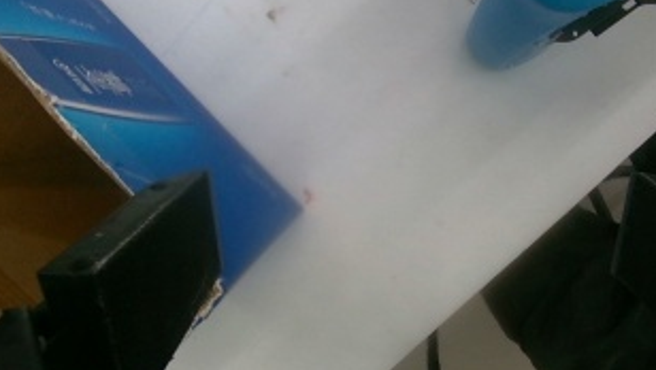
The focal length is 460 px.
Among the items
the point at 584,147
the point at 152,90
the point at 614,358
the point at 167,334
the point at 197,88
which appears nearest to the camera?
the point at 167,334

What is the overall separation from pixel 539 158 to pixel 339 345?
214 millimetres

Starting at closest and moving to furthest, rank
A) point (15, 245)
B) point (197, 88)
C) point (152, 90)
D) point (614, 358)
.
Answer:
point (15, 245)
point (152, 90)
point (197, 88)
point (614, 358)

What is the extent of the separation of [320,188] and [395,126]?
73mm

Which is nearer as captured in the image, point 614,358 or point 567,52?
point 567,52

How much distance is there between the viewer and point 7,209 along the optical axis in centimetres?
27.6

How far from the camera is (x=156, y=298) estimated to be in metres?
0.08

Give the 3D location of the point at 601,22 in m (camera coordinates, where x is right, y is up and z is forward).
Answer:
(0.139, 0.083, 0.220)

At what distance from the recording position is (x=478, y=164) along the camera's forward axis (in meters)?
0.34

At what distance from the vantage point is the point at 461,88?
12.90 inches

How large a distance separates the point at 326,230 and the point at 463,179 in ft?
0.36

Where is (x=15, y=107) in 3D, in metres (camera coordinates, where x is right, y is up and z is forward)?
(-0.170, 0.043, 0.268)

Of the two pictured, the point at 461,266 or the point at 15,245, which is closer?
the point at 15,245

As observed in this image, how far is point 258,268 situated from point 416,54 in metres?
0.20

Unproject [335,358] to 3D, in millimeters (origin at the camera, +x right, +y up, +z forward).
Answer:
(7, -140, 376)

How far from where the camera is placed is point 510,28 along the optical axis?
0.23 metres

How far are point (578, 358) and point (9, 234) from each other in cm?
47.5

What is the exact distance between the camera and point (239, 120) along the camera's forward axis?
35.6 centimetres

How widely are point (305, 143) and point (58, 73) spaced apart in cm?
16.7

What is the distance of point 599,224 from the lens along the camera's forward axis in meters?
0.48

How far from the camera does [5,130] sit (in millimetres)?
277

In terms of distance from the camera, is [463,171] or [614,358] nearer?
[463,171]

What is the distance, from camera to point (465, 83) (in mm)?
327
